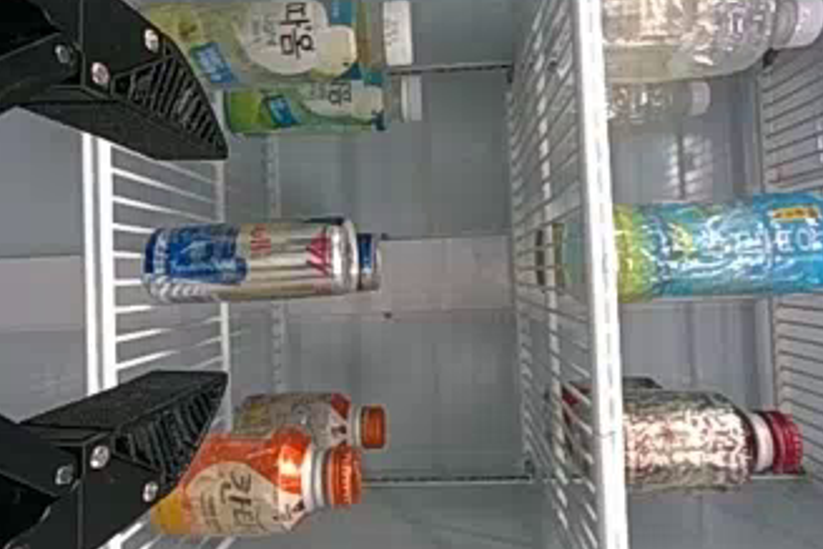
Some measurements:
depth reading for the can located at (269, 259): 34.7 centimetres
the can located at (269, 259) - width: 4.9 centimetres
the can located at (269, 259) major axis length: 13.8 centimetres
